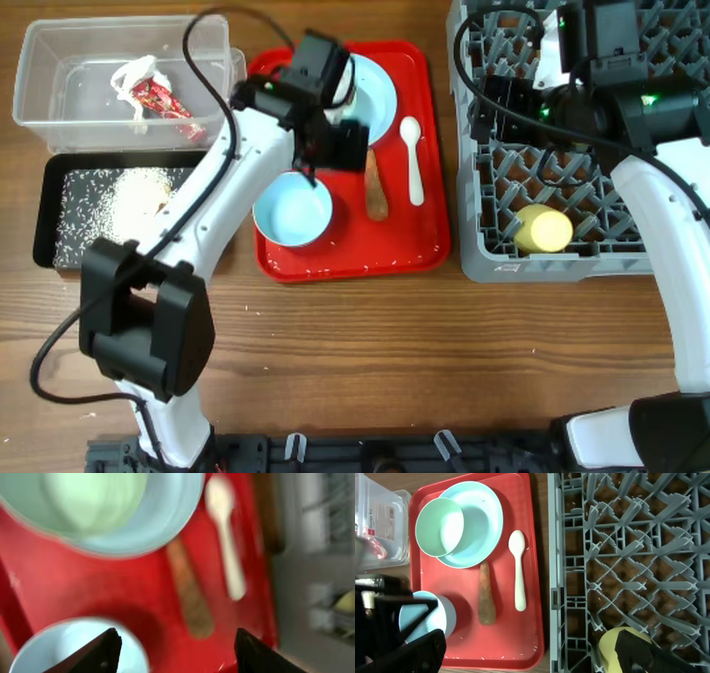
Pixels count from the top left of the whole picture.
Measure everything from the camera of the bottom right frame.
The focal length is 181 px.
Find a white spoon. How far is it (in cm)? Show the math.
Position in the image: (519, 570)
Edge pixels: (516, 530), (517, 610)
Size in pixels = √((517 - 516)² + (610 - 530)²) = 80 px
True size ≈ 15.6 cm
Depth = focal length · true size / size in pixels = 181 · 15.6 / 80 = 35.3 cm
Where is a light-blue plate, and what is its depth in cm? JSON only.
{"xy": [482, 523], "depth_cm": 38.2}
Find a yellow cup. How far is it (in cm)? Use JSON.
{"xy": [609, 646], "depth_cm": 25.3}
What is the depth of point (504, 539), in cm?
36.9
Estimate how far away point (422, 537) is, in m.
0.37
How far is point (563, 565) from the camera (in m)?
0.32
